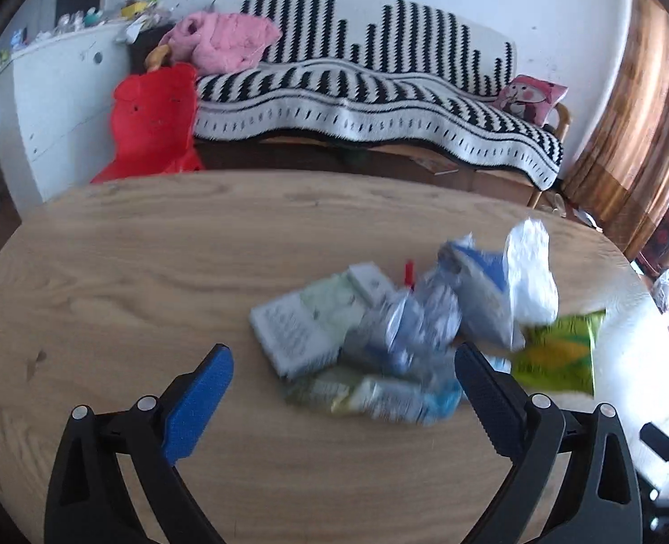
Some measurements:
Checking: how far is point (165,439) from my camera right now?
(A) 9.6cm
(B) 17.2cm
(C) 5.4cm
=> (C) 5.4cm
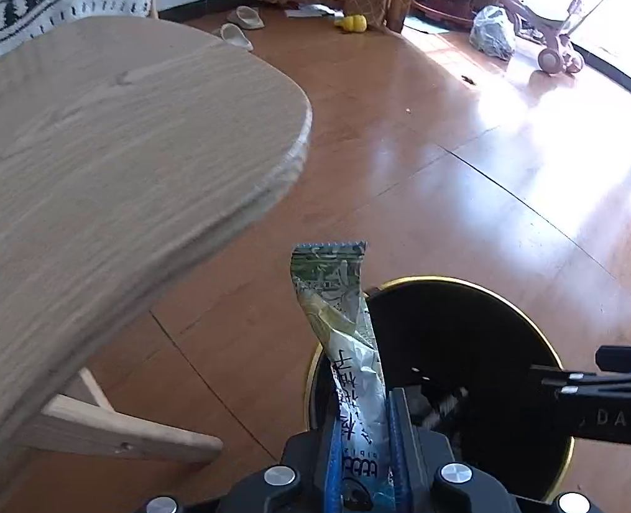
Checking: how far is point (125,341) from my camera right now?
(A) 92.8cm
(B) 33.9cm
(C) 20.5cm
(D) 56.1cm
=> (D) 56.1cm
